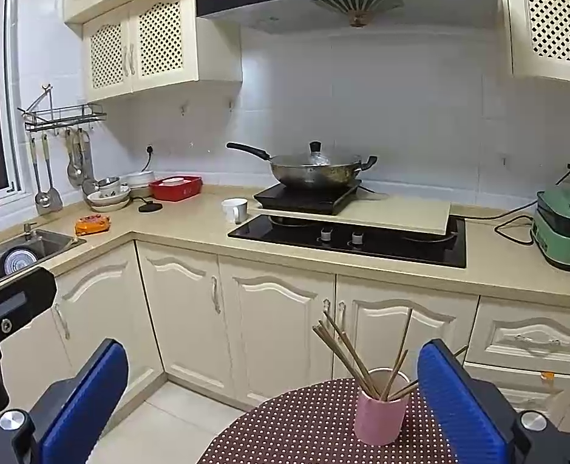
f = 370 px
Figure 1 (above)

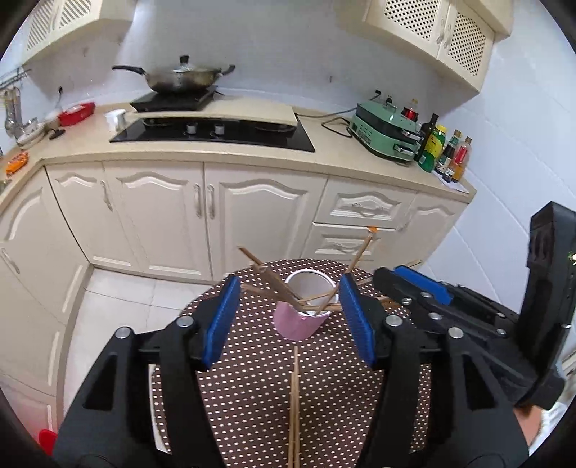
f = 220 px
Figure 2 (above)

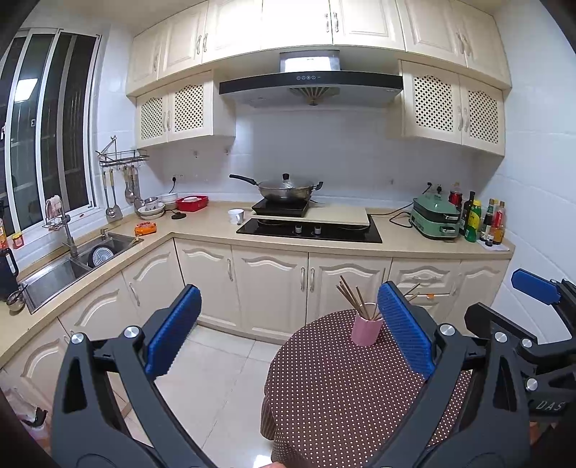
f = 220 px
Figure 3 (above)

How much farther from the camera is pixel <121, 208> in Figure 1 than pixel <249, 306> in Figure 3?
1.4 feet
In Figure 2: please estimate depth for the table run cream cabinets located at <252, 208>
Around 2.5 feet
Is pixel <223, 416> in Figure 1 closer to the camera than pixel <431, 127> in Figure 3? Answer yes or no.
No
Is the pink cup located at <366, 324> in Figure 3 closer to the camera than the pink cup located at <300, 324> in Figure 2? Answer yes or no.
No
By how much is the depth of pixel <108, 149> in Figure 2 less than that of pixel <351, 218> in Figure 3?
1.9 feet
